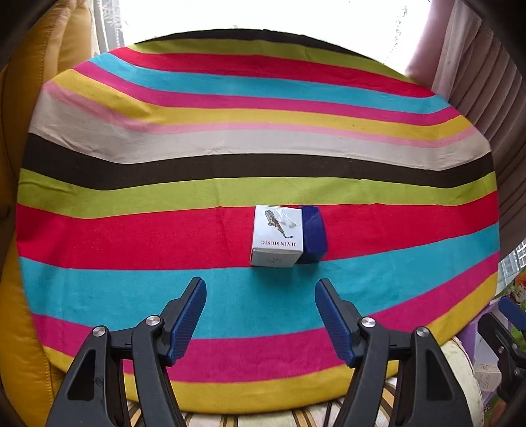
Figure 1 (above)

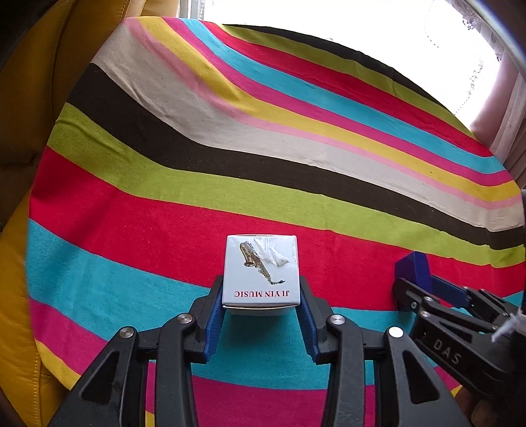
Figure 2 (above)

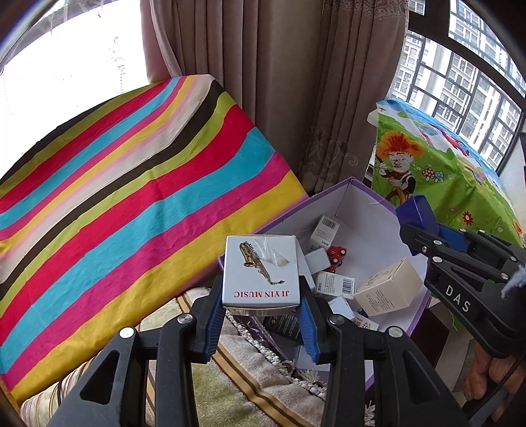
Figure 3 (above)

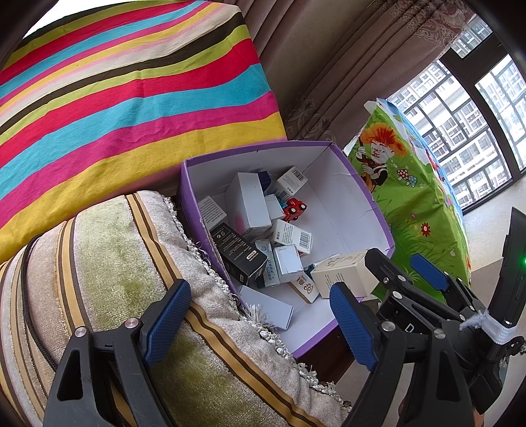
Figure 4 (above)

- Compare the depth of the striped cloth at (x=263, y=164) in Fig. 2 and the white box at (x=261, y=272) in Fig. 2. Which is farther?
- the striped cloth
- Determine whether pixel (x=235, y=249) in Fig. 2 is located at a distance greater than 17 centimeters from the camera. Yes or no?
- no
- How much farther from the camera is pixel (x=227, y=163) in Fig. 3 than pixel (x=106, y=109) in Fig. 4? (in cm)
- 18.0 centimeters
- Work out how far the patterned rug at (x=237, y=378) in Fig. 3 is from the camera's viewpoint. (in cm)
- 11.2 centimeters
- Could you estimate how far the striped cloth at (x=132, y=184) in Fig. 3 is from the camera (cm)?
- 33.7 centimeters
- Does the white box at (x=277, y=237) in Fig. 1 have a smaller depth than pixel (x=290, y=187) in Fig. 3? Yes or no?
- yes
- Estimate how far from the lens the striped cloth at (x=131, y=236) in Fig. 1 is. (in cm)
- 18.7 centimeters
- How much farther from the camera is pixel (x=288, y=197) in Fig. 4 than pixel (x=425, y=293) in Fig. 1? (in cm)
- 17.1 centimeters
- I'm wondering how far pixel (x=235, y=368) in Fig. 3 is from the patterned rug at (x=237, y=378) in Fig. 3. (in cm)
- 0.9 centimeters
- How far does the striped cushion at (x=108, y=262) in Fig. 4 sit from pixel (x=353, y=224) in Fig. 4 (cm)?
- 40.2 centimeters
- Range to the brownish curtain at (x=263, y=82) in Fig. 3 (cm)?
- 53.5 centimeters
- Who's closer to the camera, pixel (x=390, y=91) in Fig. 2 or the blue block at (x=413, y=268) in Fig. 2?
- the blue block at (x=413, y=268) in Fig. 2
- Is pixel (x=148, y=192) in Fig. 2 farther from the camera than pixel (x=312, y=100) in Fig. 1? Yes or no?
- no
